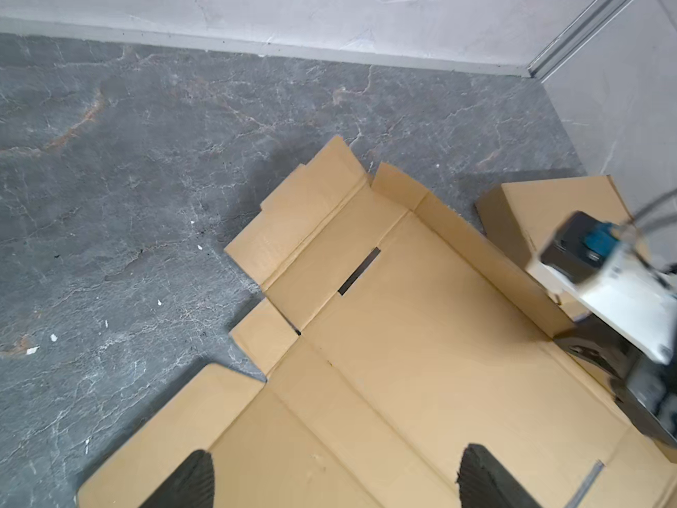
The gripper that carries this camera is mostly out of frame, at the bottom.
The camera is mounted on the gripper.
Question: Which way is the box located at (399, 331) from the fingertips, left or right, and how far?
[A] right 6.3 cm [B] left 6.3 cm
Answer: [A]

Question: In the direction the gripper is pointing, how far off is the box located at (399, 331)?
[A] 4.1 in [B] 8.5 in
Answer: [B]

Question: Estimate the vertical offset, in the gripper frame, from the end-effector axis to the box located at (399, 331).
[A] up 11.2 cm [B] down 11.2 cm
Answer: [B]

